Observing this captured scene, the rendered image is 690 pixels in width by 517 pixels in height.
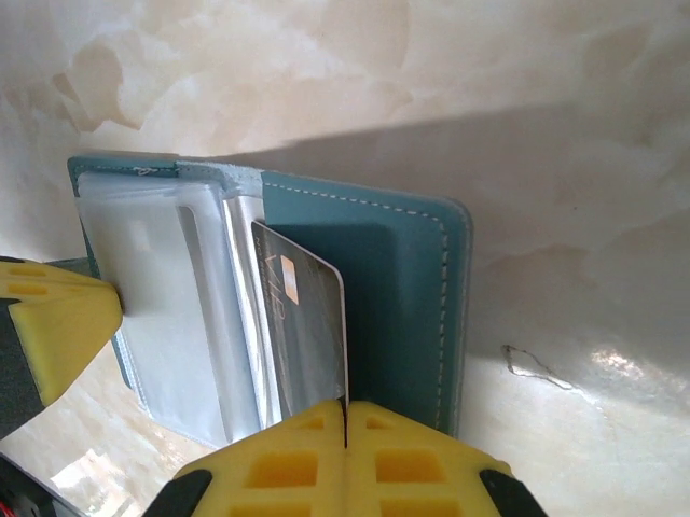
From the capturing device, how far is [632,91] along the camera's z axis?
0.243 feet

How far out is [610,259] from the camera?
84 mm

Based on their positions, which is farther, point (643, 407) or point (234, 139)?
point (234, 139)

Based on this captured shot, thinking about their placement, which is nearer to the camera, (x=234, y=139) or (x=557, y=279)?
(x=557, y=279)

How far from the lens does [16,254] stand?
0.215 m

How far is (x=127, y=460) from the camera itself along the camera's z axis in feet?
0.763

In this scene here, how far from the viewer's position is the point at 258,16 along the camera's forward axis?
4.11 inches

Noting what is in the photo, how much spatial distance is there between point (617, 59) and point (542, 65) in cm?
1.2

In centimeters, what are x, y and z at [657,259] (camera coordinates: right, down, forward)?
(6.0, -0.1, 8.1)

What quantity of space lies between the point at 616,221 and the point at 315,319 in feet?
0.219

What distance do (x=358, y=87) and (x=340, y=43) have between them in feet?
0.035

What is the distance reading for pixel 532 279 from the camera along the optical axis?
0.307ft

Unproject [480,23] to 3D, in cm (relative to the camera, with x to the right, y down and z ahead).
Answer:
(2.6, -4.7, 8.2)

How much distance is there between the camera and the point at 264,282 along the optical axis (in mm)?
118

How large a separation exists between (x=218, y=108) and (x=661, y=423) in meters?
0.134

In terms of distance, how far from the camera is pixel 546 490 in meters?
0.109

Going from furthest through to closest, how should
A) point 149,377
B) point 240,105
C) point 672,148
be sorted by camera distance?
1. point 149,377
2. point 240,105
3. point 672,148
